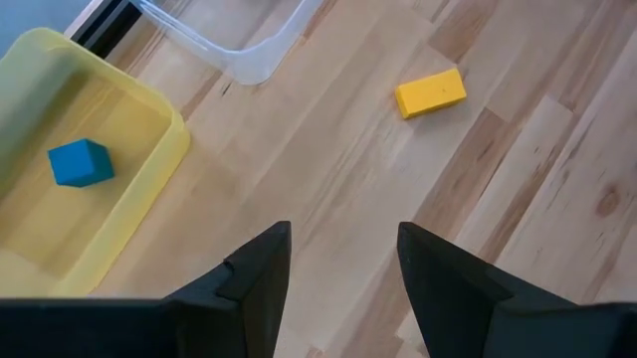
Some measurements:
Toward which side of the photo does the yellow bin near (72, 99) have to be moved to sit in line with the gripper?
right
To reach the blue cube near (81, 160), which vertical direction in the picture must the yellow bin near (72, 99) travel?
down
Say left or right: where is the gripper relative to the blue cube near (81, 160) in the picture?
right
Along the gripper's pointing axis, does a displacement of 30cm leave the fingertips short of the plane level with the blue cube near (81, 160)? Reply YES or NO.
NO
